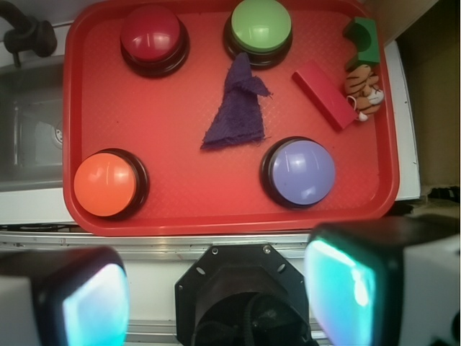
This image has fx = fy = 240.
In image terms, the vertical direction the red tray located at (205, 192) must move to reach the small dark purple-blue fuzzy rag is up.
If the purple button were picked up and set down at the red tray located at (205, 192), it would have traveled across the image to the left.
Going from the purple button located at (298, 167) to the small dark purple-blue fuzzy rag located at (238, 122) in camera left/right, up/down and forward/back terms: 0.065 m left, 0.054 m up and 0.021 m forward.
